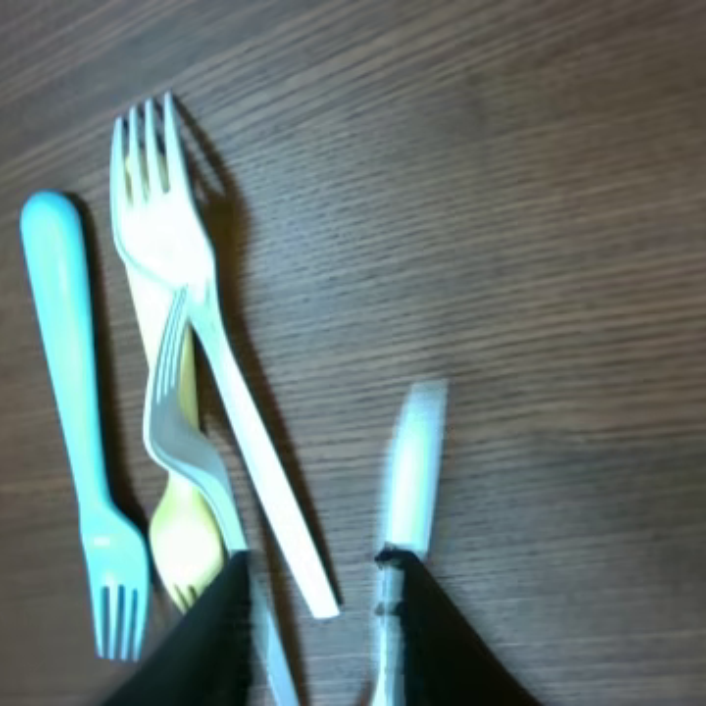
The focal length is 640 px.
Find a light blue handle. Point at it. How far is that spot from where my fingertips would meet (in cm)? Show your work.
Where the fingertips would meet: pixel (323, 580), depth ≈ 9.5 cm
Light blue handle: pixel (51, 236), depth ≈ 19.7 cm
Ahead = object depth - fingertip depth = 19.7 - 9.5 = 10.2 cm
Right of the fingertips ≈ -8.5 cm
Down from the fingertips ≈ -7.1 cm
Straight-line distance = sqrt(ahead^2 + right^2 + down^2) = sqrt(10.2^2 + (-8.5)^2 + (-7.1)^2) = 15.1 cm
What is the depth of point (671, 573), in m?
0.17
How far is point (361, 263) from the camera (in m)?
0.18
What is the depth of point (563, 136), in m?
0.16
